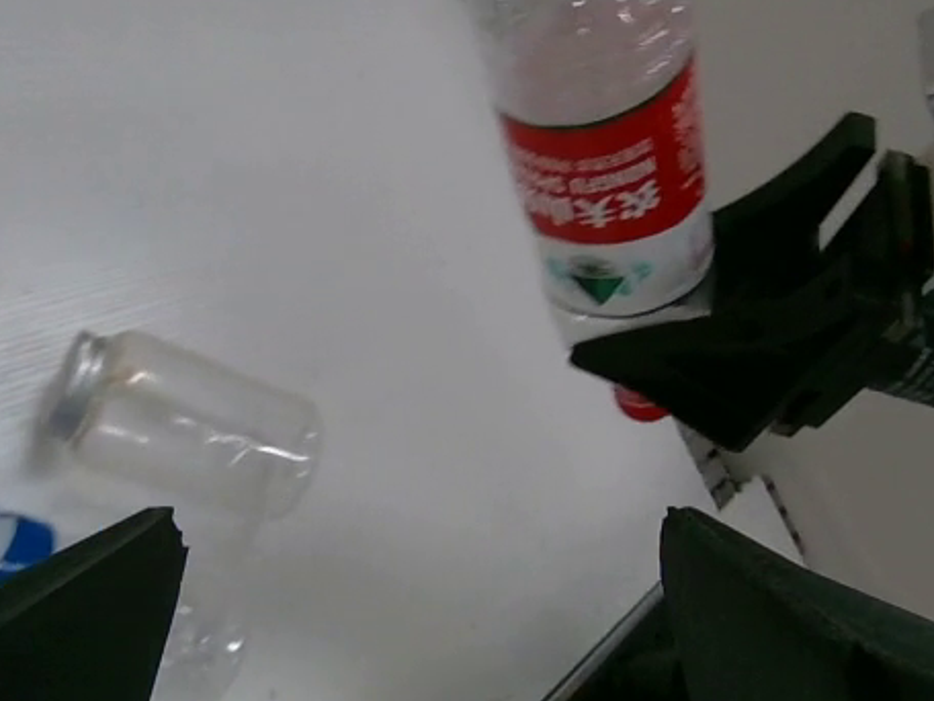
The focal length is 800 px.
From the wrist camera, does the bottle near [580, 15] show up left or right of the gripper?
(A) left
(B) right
B

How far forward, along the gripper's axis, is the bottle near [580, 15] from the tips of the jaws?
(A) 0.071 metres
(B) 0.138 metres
B

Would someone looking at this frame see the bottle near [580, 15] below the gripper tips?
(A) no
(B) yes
A

